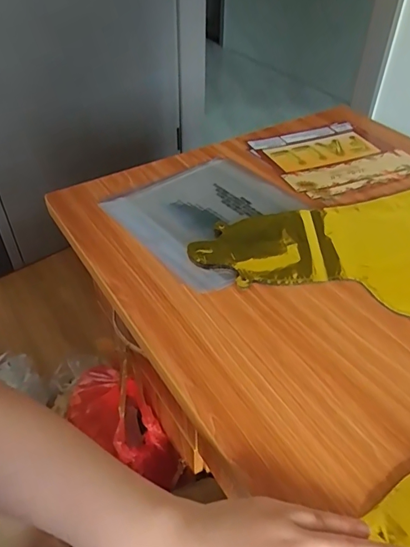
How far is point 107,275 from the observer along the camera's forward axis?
0.464 meters

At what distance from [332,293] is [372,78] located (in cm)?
64.5

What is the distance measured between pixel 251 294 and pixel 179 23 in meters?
1.338

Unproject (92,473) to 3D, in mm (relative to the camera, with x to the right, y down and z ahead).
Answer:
(-79, 140, 309)

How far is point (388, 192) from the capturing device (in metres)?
0.593

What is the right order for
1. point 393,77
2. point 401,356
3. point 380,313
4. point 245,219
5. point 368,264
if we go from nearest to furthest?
1. point 401,356
2. point 380,313
3. point 368,264
4. point 245,219
5. point 393,77

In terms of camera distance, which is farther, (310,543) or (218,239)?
(218,239)

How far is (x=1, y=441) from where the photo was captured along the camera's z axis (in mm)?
326

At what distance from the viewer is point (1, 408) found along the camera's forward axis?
0.337 metres

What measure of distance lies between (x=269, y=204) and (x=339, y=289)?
0.518ft

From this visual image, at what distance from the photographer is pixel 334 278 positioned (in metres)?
0.470

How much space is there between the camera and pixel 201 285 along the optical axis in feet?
1.490

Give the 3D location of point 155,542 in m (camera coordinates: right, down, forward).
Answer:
(-0.031, 0.170, 0.278)

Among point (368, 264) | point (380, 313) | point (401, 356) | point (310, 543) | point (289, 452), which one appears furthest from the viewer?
point (368, 264)

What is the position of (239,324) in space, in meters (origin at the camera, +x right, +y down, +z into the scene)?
(0.033, 0.048, 0.422)

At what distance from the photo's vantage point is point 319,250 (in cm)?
49.5

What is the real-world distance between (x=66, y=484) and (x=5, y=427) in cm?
6.6

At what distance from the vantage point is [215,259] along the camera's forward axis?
1.558 ft

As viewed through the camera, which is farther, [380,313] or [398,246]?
[398,246]

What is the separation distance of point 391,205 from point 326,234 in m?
0.117

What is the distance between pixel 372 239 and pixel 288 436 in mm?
270

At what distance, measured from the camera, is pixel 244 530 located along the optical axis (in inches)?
10.70

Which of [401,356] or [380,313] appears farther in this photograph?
[380,313]
